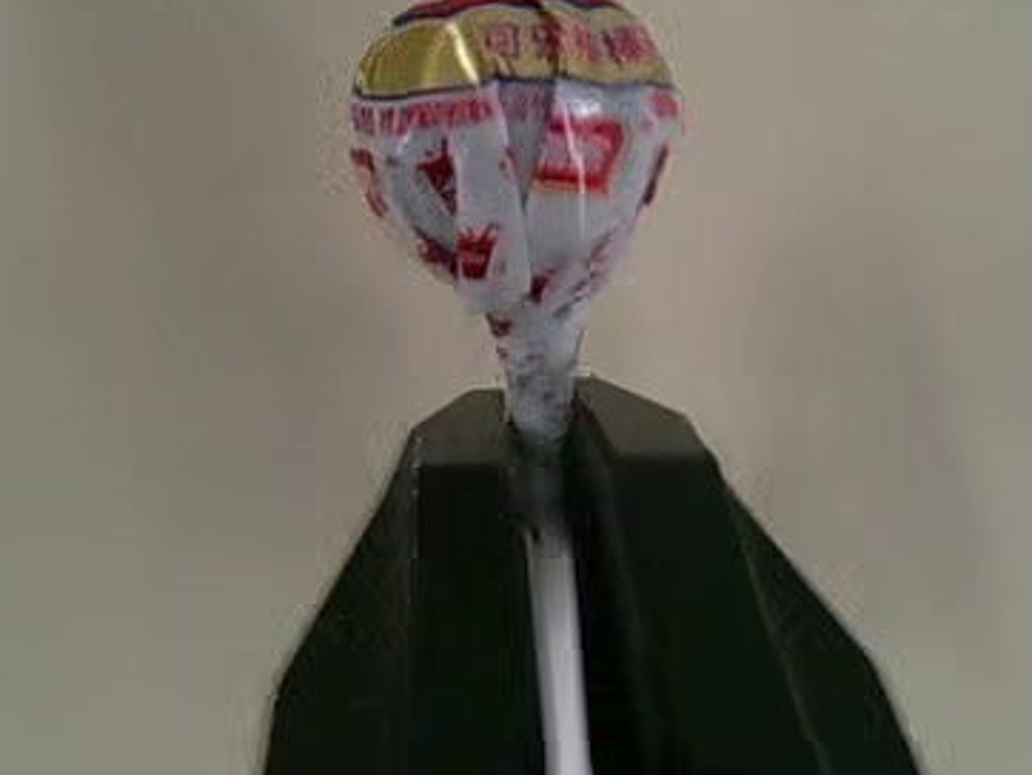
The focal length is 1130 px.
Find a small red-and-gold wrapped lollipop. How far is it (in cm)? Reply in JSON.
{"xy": [514, 146], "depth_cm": 7.9}
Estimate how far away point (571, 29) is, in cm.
8.2
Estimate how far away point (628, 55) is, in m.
0.084
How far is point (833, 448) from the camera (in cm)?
11.6
